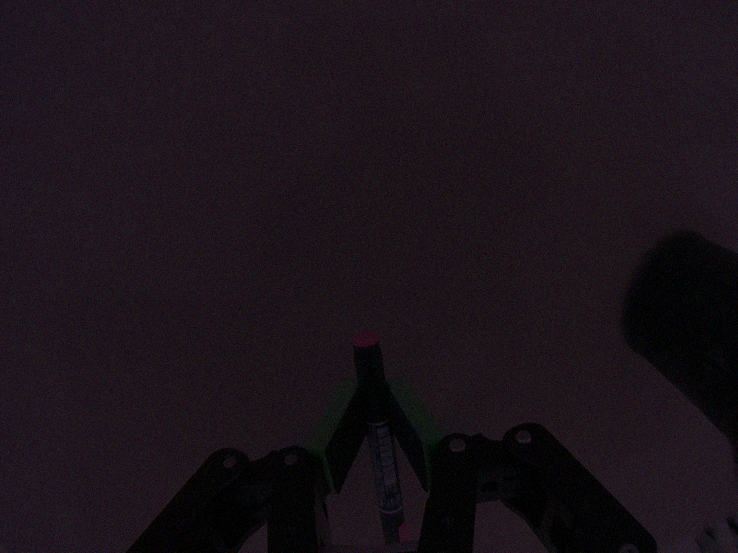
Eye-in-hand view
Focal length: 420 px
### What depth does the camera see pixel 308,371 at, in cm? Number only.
20.7

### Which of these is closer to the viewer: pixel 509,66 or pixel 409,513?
pixel 509,66

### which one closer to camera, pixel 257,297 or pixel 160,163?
pixel 160,163

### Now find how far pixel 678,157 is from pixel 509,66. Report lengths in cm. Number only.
10.7

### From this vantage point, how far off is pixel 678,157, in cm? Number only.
17.0

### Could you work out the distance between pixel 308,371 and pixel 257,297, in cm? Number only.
4.6

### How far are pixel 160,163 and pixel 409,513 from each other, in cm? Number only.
25.6

